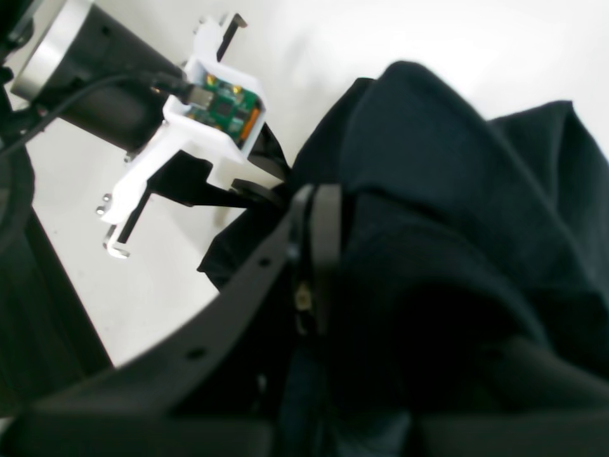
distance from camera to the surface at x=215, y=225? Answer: 11.8 inches
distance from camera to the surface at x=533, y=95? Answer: 9.3 inches
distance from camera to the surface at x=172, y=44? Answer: 13.4 inches
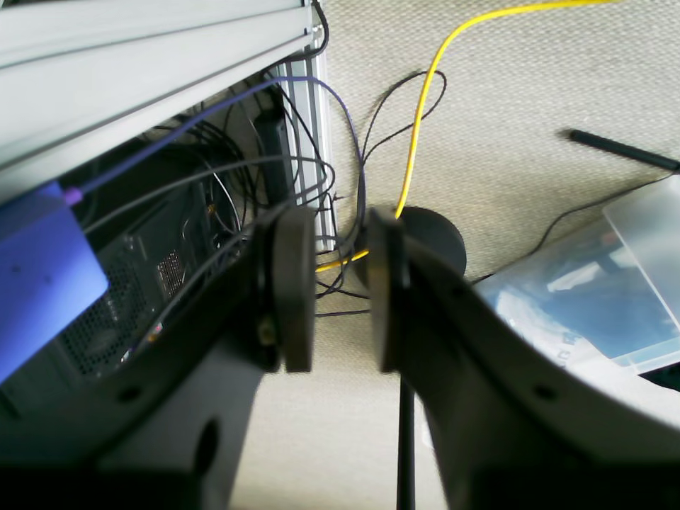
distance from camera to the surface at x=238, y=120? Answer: 25.5 inches
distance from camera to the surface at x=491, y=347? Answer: 2.6 inches
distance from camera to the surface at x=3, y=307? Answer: 5.1 inches
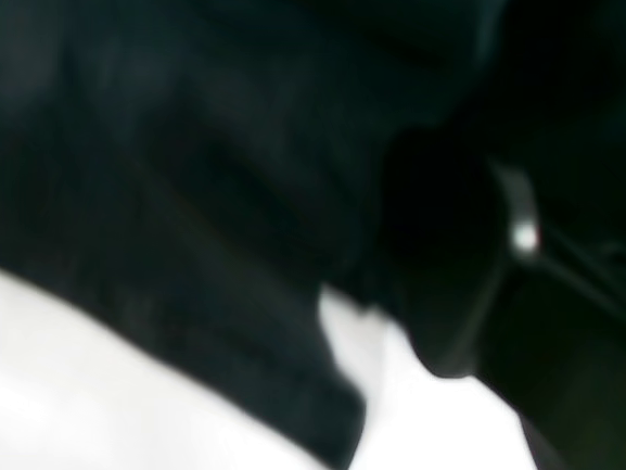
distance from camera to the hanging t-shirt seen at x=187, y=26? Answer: 6.9 inches
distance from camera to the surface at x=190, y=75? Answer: 6.8 inches
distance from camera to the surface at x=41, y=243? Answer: 8.3 inches
